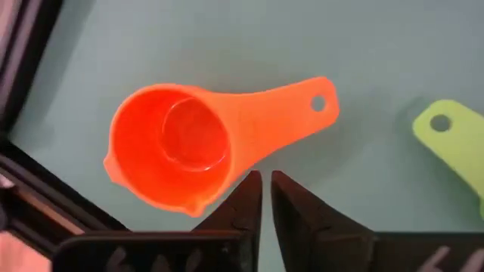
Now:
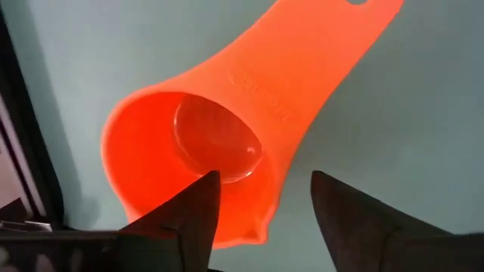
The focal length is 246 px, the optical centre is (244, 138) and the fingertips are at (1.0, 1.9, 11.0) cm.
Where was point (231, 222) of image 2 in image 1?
[180, 194]
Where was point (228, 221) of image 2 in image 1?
[177, 194]
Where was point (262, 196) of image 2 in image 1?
[210, 187]
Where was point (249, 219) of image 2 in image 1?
[193, 198]
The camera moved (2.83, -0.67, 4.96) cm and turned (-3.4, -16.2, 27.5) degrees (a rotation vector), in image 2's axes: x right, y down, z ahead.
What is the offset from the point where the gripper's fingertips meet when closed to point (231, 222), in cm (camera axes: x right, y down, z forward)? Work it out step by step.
In image 1: (180, 194)
Lens distortion: small
Without the rotation = (180, 194) rotated by (3.4, 16.2, -27.5) degrees = (277, 185)
Disparity in x = 277 − 231 = 46 px
Pixels from centre = 277 − 244 = 33 px
Depth = (focal length × move right − pixels from centre × move ahead) / disparity = (246 × 2.83 − 33 × 4.96) / 46 = (696.18 − 163.68) / 46 = 532.5 / 46 = 11.6 cm
Right of the camera = (x − centre x) × depth / focal length = (231 − 244) × 11.6 / 246 = -0.6 cm
Down from the camera = (y − centre y) × depth / focal length = (222 − 138) × 11.6 / 246 = 4.0 cm
From the fingertips = (right, down, depth) − fingertips = (-0.6, 4.0, 11.6) − (1.0, 1.9, 11.0) = (-1.6, 2.1, 0.6) cm
Between the fingers? no
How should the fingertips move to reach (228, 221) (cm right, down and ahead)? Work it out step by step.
In image 1: (177, 194)
Lens distortion: small
Without the rotation = (177, 194) rotated by (3.4, 16.2, -27.5) degrees = (275, 186)
Disparity in x = 275 − 228 = 47 px
Pixels from centre = 275 − 244 = 31 px
Depth = (focal length × move right − pixels from centre × move ahead) / disparity = (246 × 2.83 − 31 × 4.96) / 47 = (696.18 − 153.76) / 47 = 542.42 / 47 = 11.5 cm
Right of the camera = (x − centre x) × depth / focal length = (228 − 244) × 11.5 / 246 = -0.7 cm
Down from the camera = (y − centre y) × depth / focal length = (221 − 138) × 11.5 / 246 = 3.9 cm
From the fingertips = (right, down, depth) − fingertips = (-0.7, 3.9, 11.5) − (1.0, 1.9, 11.0) = (-1.7, 2.0, 0.5) cm
Between the fingers? no
